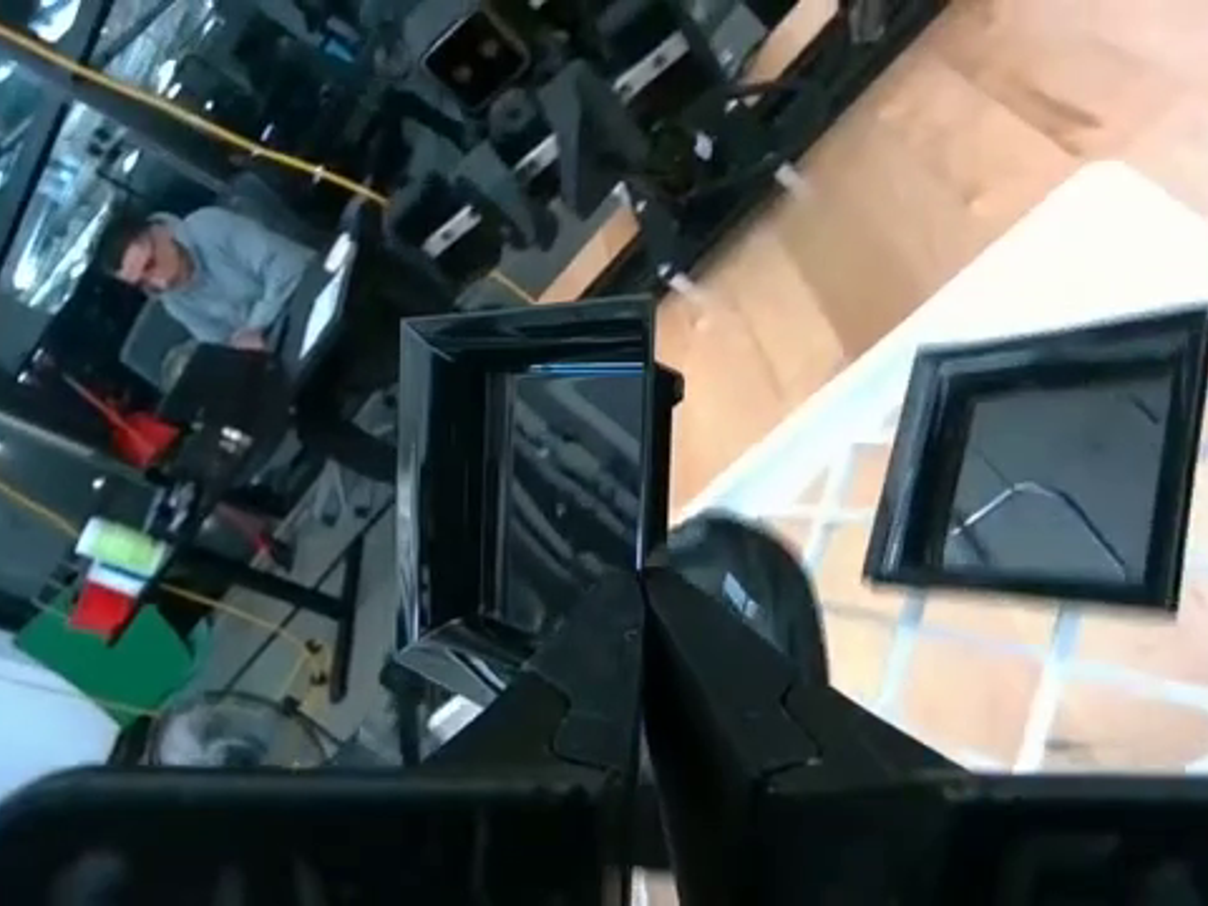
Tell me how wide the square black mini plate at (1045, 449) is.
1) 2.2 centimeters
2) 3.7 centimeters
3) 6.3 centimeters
3
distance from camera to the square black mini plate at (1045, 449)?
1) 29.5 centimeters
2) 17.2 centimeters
2
